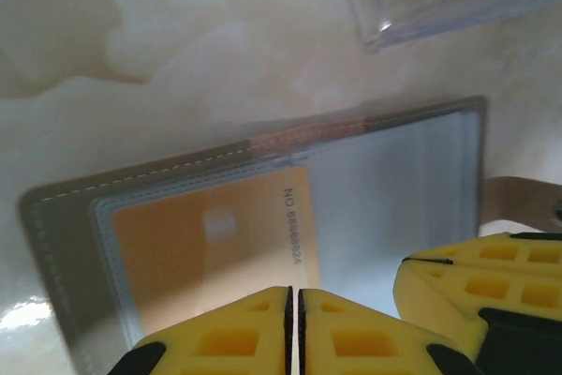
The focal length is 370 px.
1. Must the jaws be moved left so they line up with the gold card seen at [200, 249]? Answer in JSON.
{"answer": true}
